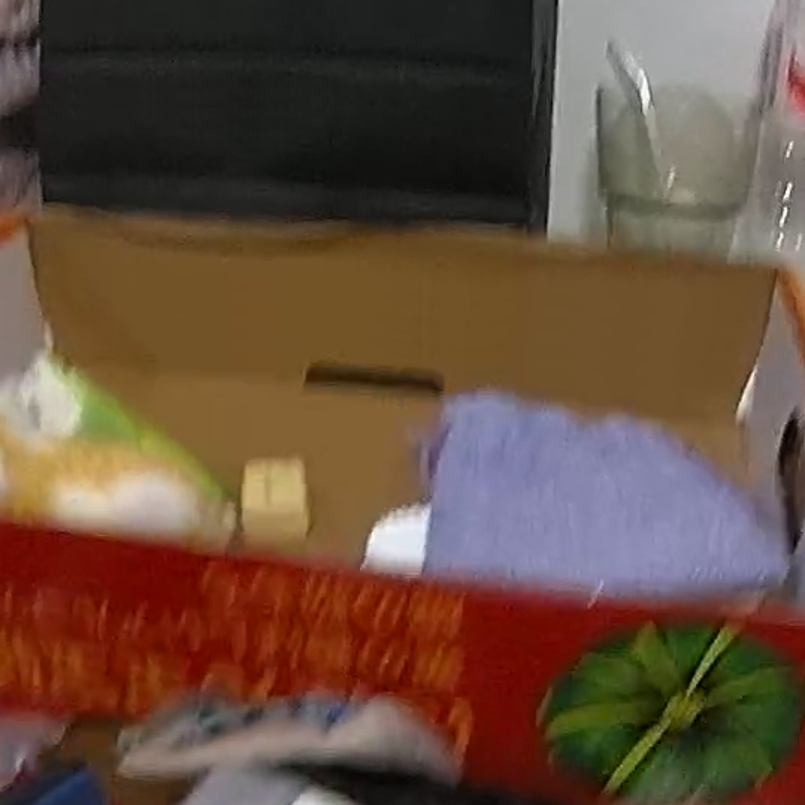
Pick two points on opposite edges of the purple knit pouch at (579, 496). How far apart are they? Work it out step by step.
Physical size ≈ 11.2 cm
Endpoints: (427, 479), (769, 519)
Apparent size = sqrt((769 - 427)^2 + (519 - 479)^2) = 344 px
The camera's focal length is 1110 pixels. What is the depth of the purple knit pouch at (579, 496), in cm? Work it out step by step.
Depth = focal length * physical size / apparent size = 1110 * 11.2 / 344 = 36.1 cm
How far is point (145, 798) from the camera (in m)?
0.26
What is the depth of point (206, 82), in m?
0.50
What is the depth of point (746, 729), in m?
0.24
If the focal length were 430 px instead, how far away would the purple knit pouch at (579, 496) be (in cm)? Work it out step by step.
Depth = focal length * physical size / apparent size = 430 * 11.2 / 344 = 14.0 cm
